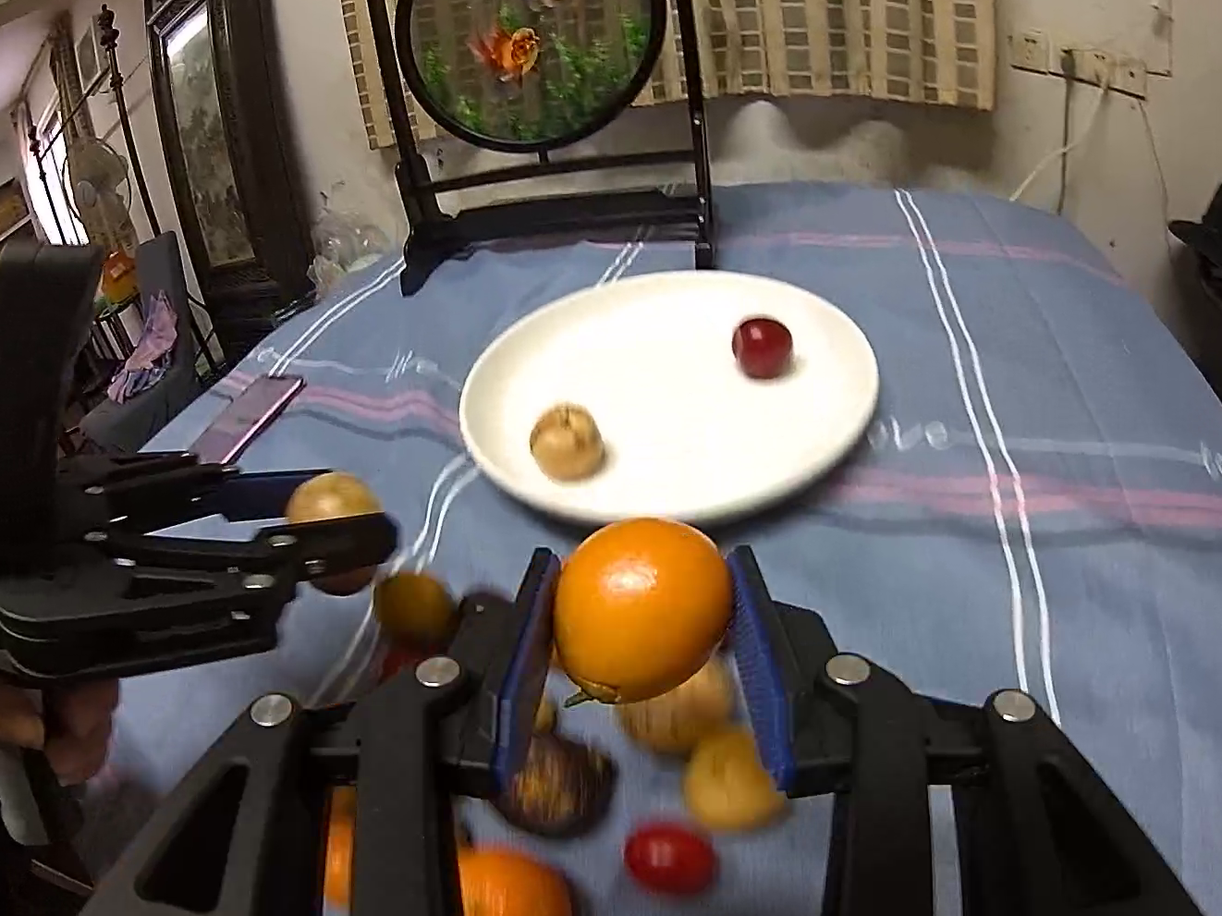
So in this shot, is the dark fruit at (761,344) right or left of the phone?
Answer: Right
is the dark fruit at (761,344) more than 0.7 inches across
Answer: Yep
